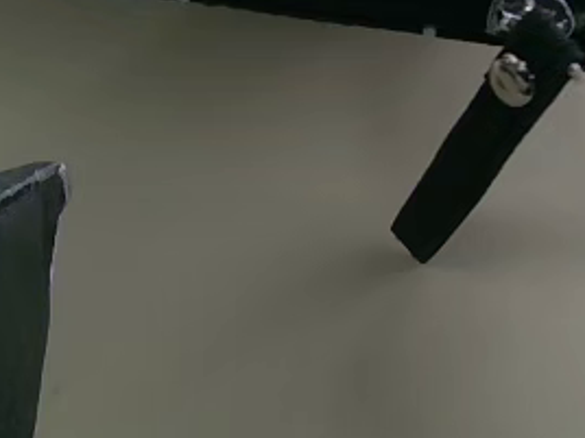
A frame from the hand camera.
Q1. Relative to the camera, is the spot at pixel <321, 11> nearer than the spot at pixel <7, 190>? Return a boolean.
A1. false

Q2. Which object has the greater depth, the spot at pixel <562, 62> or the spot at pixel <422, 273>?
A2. the spot at pixel <422, 273>

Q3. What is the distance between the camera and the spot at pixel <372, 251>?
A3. approximately 15.0 centimeters

